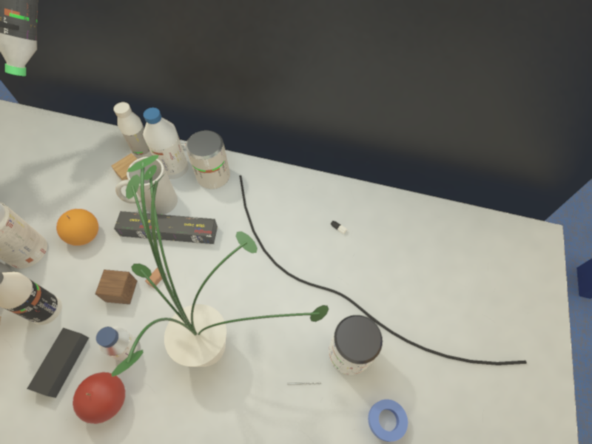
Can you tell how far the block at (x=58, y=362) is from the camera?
Roughly 65.0 centimeters from the viewpoint.

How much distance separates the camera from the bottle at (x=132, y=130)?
81.9 centimeters.

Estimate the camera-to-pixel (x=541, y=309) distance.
73.0 centimeters from the camera.

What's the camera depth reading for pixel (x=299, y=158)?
That's 97.1 centimeters.

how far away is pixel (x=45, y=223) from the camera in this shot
About 81.4 centimeters.

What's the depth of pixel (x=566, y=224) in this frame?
Somewhere near 179.8 centimeters.

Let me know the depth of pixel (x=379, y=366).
The depth is 67.8 centimeters.

